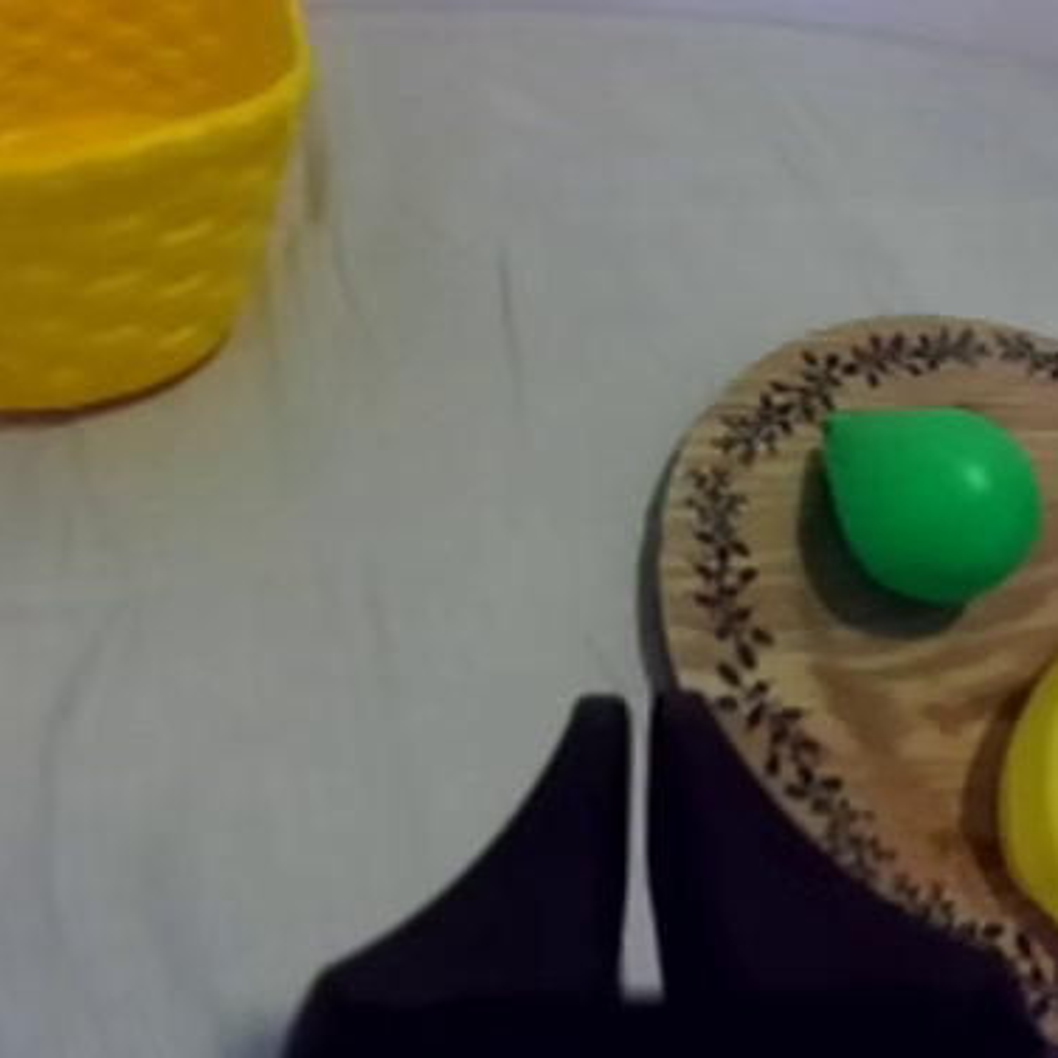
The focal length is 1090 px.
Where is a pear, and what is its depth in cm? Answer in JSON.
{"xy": [929, 502], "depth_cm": 33.9}
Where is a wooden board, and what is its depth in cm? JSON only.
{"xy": [803, 738], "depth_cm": 32.7}
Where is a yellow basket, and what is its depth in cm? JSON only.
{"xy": [43, 251], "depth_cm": 29.1}
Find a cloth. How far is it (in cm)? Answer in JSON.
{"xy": [187, 704], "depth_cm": 30.8}
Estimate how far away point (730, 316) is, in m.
0.46
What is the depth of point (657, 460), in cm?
39.8
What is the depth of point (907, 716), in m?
0.34
